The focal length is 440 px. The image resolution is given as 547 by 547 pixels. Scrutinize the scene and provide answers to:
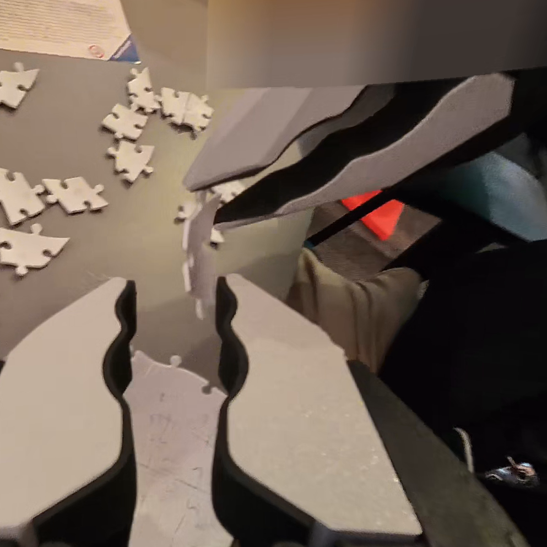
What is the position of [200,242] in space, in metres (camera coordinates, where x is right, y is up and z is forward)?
(-0.026, 0.010, 0.150)

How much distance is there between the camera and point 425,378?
32.6 cm

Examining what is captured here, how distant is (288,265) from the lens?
364 millimetres

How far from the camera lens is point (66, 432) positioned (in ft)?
0.22

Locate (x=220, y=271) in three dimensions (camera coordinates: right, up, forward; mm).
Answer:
(-41, 0, 320)

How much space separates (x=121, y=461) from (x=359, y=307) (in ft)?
1.22

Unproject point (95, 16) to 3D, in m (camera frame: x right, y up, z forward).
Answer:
(-0.150, 0.211, 0.365)

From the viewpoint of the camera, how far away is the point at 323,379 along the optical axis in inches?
3.57

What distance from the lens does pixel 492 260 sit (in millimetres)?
366

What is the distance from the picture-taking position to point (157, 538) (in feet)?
0.66

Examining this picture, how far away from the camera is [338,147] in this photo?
15.9cm

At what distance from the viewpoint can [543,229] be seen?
47.8 cm

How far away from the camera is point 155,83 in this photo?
37.4 centimetres
